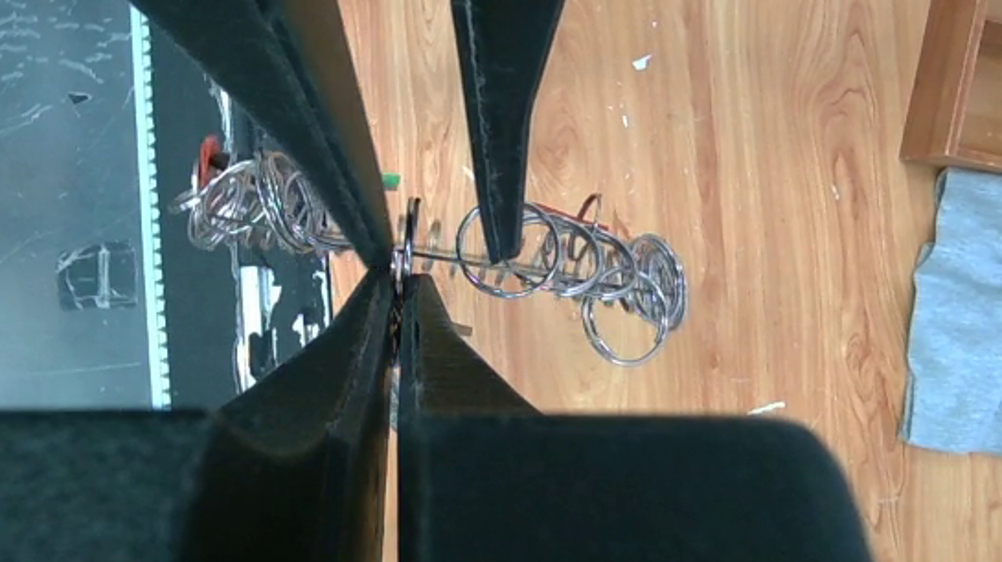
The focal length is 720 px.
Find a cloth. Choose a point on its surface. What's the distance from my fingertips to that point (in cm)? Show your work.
Where the fingertips would meet: pixel (399, 291), depth ≈ 14.9 cm
Cloth: pixel (964, 390), depth ≈ 46.8 cm
Ahead = object depth - fingertip depth = 46.8 - 14.9 = 31.9 cm
Right of the fingertips ≈ 36.0 cm
Down from the fingertips ≈ 10.8 cm
Distance = sqrt(ahead^2 + right^2 + down^2) = sqrt(31.9^2 + 36.0^2 + 10.8^2) = 49.3 cm
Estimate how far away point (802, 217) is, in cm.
49.0
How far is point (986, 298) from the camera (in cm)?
46.3
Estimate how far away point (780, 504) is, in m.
0.03
